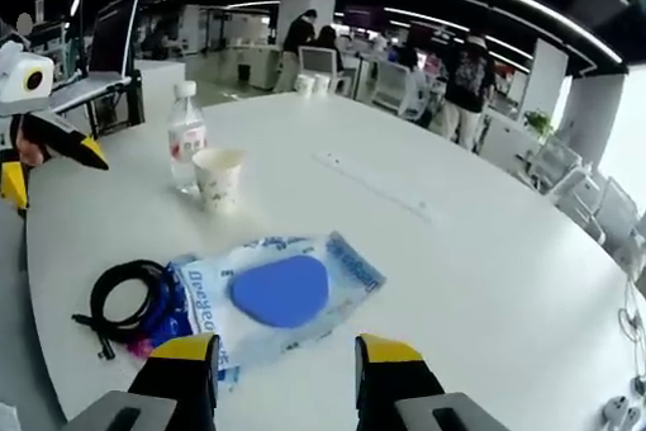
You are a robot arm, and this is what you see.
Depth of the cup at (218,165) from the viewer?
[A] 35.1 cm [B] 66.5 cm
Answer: A
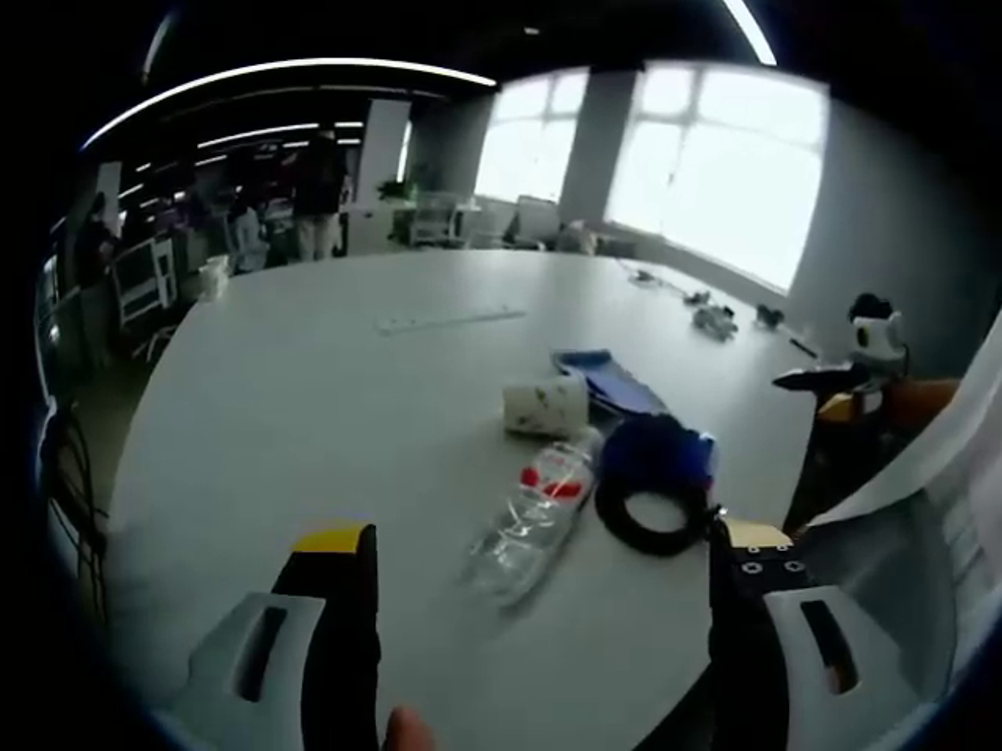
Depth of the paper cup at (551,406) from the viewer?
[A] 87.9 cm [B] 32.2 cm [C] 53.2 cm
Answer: B
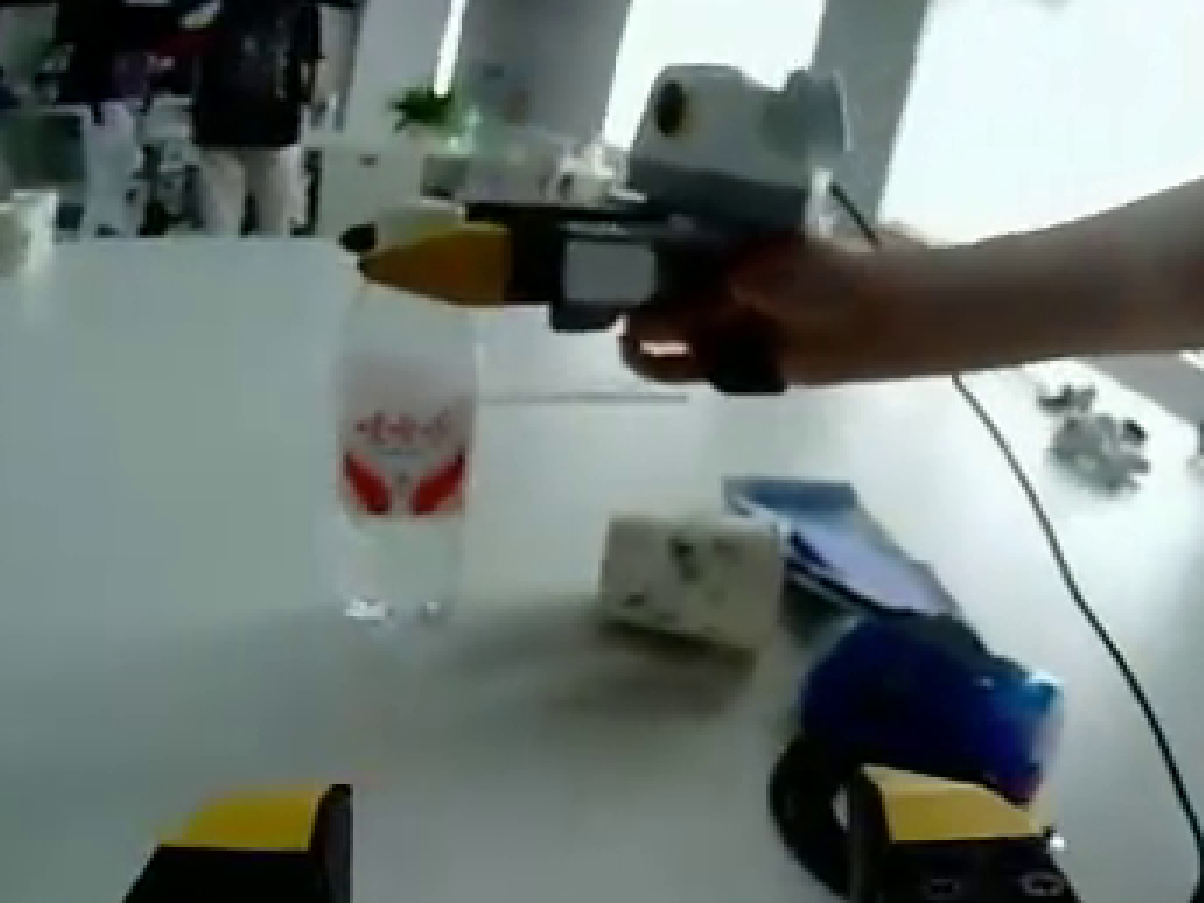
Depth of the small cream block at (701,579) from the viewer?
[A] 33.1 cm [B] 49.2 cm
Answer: A
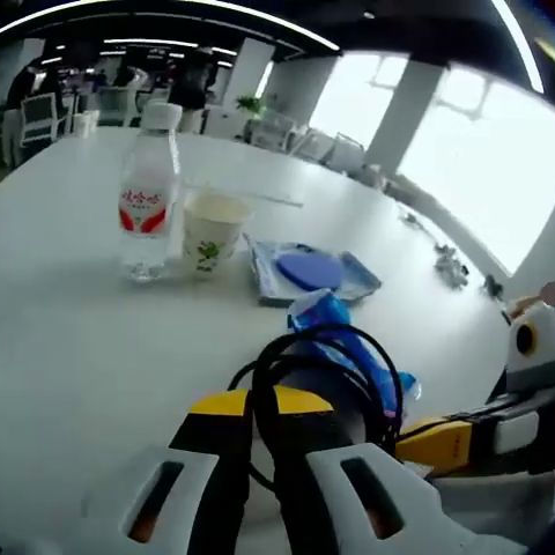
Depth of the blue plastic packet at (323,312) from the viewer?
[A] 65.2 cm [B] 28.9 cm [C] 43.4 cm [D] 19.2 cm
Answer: D
